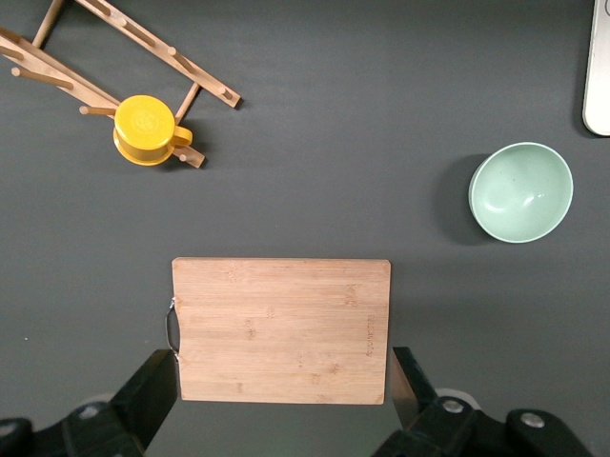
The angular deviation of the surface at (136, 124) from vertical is 60 deg.
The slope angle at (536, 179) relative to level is 50 deg.
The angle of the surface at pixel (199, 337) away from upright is 89 deg.
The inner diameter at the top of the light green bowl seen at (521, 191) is 0.121 meters.
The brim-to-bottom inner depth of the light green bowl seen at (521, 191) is 0.049 meters.
